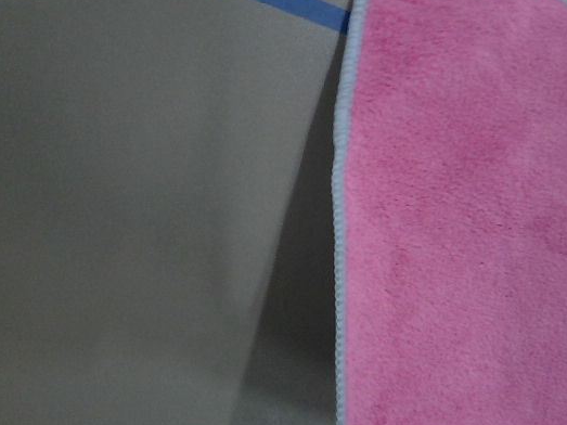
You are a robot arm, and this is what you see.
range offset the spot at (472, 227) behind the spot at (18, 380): 4.5 cm
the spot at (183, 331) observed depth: 19.5 cm
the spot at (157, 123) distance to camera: 19.2 cm
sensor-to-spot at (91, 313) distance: 18.6 cm
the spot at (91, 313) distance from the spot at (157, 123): 7.4 cm
